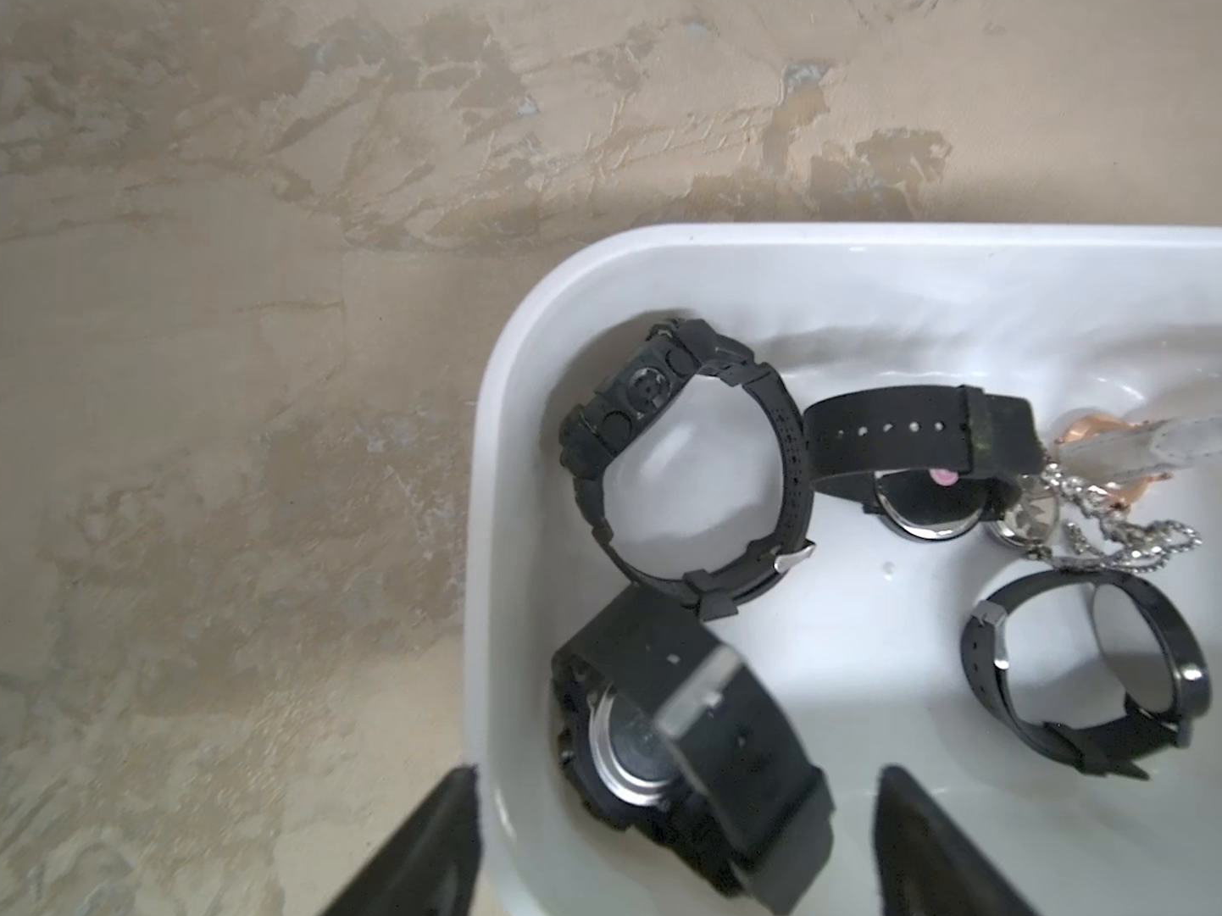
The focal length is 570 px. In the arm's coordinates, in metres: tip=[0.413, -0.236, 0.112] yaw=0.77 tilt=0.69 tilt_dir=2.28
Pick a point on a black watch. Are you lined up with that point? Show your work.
Black watch: at (685, 740)
Where the gripper would land if lowered vertically: (676, 762)
Offset right in the picture ≈ 0.001 m
Offset up in the picture ≈ 0.004 m
Picture right, in the arm's axes = (cos(yaw), sin(yaw)) = (cos(0.77), sin(0.77)) = (0.718, 0.696)
Picture up, in the arm's axes = (-sin(yaw), cos(yaw)) = (-0.696, 0.718)
Move = offset right × picture right + offset up × picture up = 0.001 × (0.718, 0.696) + 0.004 × (-0.696, 0.718) = (-0.002, 0.004) m
New position = tip + move = (0.413, -0.236) + (-0.002, 0.004) = (0.411, -0.232) m
Distance to move = √((-0.002)² + 0.004²) = 0.004 m
Lined up (within 0.02 m)? 0.004 < 0.02, so yes
